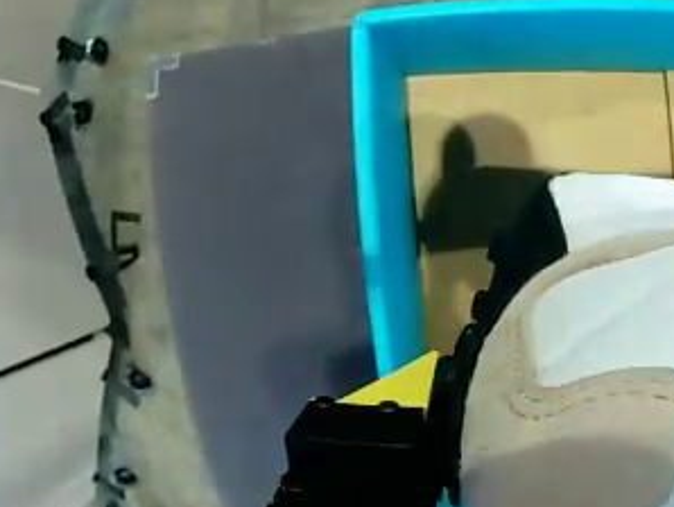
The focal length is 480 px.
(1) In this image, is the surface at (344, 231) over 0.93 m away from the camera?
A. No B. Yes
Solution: A.
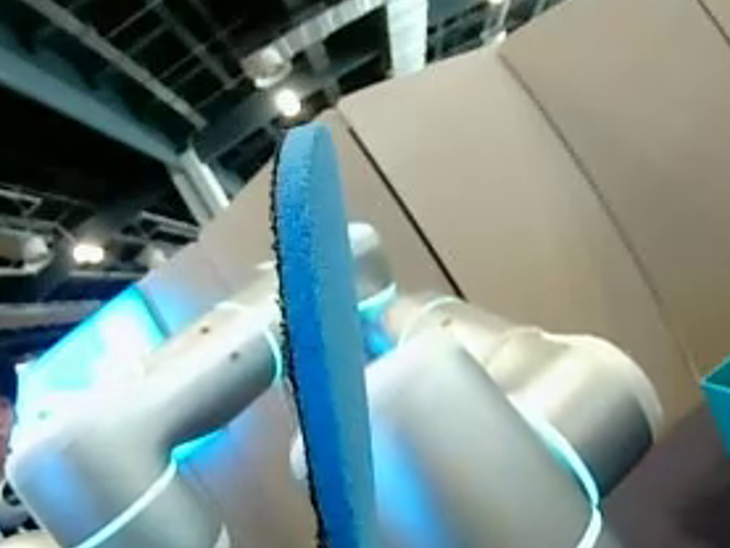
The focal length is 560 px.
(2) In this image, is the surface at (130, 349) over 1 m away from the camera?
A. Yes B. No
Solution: A.
